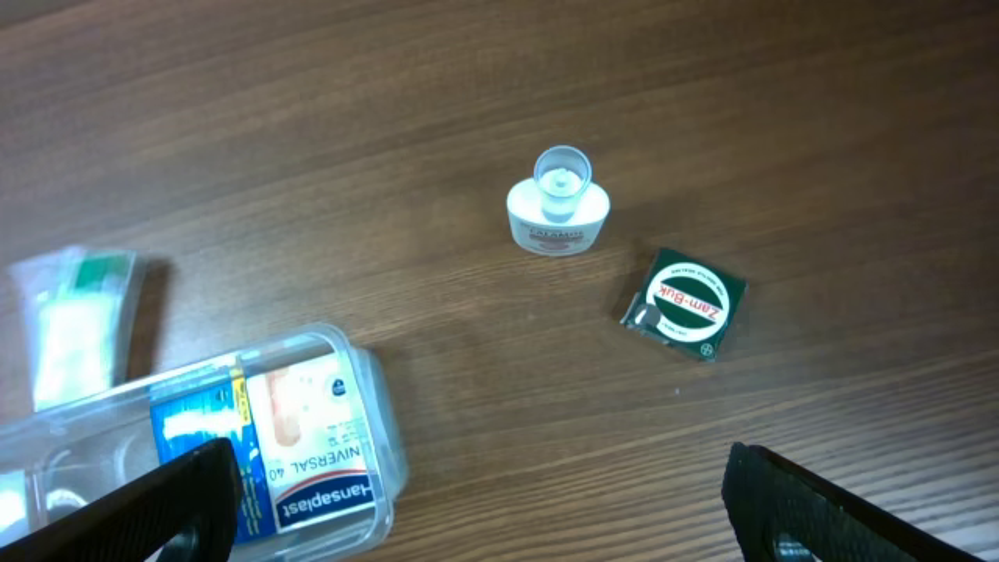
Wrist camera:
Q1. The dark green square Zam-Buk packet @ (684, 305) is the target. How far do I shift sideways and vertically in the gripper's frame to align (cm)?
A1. 13.2 to the right / 9.4 down

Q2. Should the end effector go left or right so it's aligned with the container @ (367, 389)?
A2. left

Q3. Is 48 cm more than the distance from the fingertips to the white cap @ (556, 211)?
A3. yes

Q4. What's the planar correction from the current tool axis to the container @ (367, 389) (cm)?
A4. 9.5 to the left / 15.5 down

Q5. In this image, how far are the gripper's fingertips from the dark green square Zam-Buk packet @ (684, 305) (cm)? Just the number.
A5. 29.5

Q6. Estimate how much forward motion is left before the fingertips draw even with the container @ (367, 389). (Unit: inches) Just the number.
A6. 9.1

